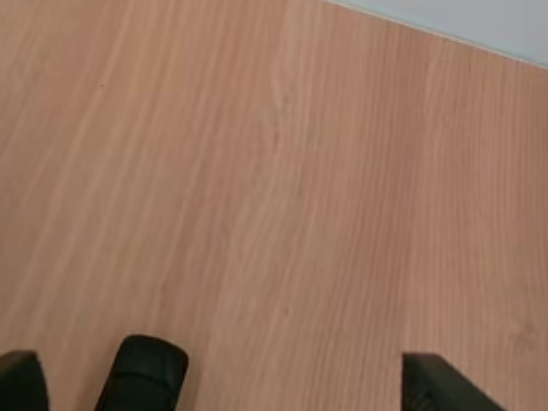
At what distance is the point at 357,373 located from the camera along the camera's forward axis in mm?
301

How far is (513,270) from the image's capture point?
0.34m

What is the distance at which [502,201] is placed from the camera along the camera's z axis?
35.6 centimetres

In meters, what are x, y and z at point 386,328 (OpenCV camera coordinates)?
(0.049, 0.054, 0.313)

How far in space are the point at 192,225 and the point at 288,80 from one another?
0.315 feet

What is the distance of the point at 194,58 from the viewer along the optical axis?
354 mm

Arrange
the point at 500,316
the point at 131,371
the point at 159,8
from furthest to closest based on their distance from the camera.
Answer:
the point at 159,8, the point at 500,316, the point at 131,371

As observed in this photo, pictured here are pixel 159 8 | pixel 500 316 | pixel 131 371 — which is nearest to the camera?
pixel 131 371

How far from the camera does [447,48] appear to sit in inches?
15.51

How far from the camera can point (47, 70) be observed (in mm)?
333

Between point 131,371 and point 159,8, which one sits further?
point 159,8

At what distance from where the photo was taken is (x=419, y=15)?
15.36 inches

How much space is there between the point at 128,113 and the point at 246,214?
7.3 centimetres

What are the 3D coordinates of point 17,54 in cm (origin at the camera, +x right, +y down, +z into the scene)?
(-11.9, -7.0, 33.4)

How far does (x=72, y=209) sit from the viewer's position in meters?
0.31

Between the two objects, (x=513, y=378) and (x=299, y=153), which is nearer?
(x=513, y=378)

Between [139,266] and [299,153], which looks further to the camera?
[299,153]

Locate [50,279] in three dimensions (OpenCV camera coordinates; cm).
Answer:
(-8.9, 3.0, 29.1)

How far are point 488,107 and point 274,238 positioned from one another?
14.7cm

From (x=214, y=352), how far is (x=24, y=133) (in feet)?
0.42

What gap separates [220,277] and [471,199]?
13.3 centimetres

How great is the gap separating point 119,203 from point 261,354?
0.09 metres

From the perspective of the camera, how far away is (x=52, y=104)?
0.33 m
